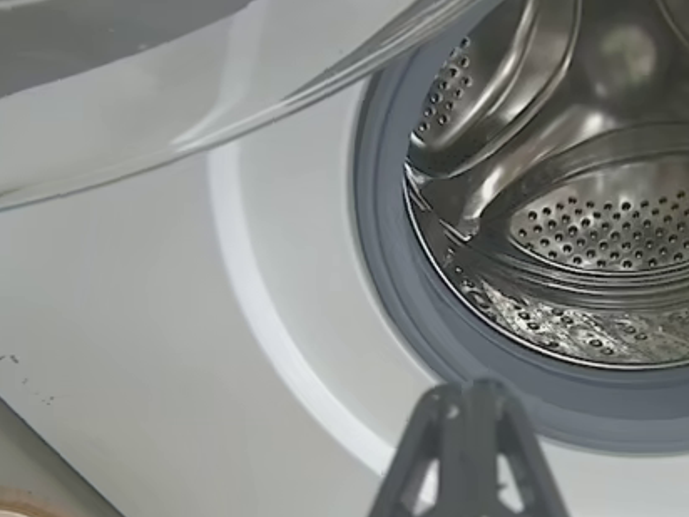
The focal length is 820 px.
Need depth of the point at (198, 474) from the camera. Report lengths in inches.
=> 24.1
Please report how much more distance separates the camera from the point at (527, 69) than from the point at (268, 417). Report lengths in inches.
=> 9.4
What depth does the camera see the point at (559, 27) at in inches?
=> 30.8
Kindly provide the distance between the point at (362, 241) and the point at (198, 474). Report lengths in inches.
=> 9.0
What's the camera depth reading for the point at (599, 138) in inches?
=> 32.8
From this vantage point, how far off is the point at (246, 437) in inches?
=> 22.9
